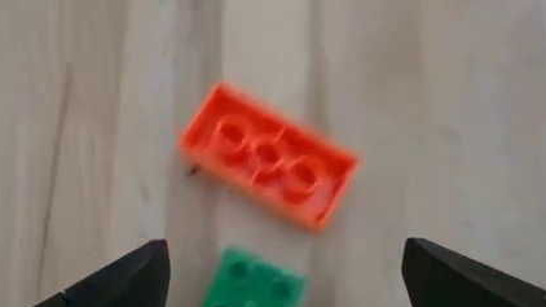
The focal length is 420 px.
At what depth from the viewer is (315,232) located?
0.152 metres

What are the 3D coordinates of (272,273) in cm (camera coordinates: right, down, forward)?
(0.0, 4.1, 14.0)

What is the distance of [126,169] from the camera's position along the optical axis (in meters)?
0.154

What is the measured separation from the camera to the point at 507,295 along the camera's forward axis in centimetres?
7.2

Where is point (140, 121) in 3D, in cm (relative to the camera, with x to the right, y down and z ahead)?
(-5.1, -1.2, 16.0)

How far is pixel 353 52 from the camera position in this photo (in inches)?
6.94

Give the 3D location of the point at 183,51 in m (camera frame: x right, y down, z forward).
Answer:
(-0.037, -0.041, 0.171)

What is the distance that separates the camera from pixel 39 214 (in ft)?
0.479

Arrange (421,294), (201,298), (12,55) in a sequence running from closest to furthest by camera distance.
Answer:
1. (421,294)
2. (201,298)
3. (12,55)

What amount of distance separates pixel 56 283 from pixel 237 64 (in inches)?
4.20

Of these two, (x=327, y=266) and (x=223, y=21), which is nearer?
(x=327, y=266)

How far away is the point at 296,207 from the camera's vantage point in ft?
0.494

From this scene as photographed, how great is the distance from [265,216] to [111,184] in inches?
2.30

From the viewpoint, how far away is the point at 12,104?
15.8 cm

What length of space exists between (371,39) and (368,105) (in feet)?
0.097

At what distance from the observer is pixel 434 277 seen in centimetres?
9.1

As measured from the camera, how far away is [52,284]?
139 mm

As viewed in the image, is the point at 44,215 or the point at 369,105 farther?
the point at 369,105

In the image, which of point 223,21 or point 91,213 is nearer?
point 91,213

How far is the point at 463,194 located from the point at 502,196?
15mm

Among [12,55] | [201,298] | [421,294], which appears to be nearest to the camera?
[421,294]

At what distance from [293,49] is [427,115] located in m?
0.059

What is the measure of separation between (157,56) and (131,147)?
39mm
